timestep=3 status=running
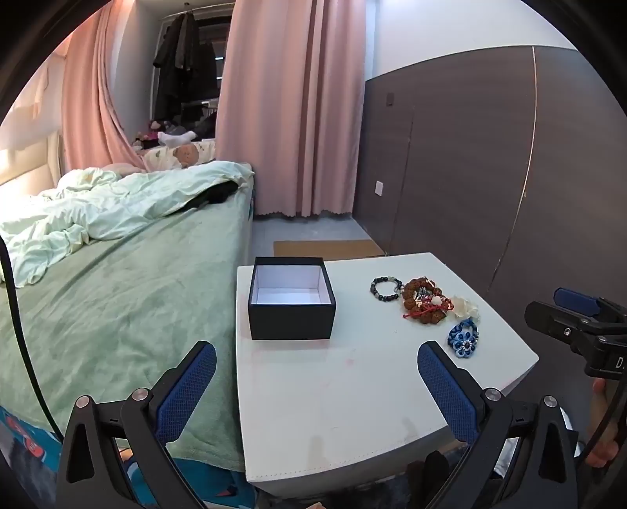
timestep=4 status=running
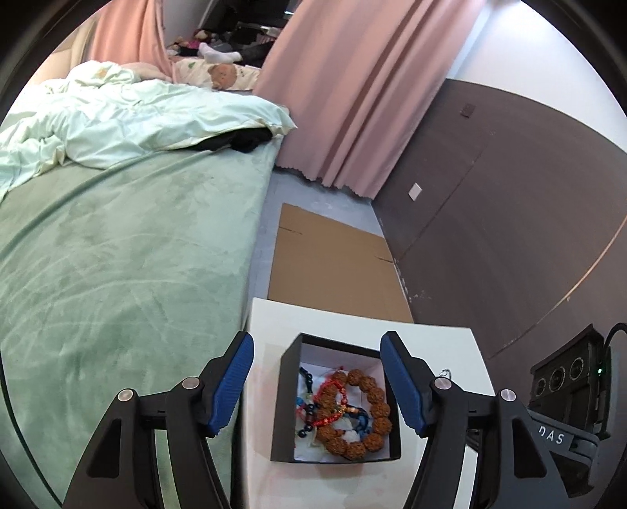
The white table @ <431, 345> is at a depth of 355 millimetres.
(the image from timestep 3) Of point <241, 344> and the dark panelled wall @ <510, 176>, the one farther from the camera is the dark panelled wall @ <510, 176>.
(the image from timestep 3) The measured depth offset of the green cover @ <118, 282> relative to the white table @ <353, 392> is 116 millimetres.
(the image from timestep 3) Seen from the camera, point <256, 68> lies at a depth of 1162 millimetres.
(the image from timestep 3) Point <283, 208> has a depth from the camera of 1769 millimetres.
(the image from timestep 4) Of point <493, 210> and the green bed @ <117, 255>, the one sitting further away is point <493, 210>.
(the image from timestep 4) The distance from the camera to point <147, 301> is 217 millimetres.
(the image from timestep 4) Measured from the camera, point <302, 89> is 1131 millimetres away.
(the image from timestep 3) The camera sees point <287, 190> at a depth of 1681 millimetres.
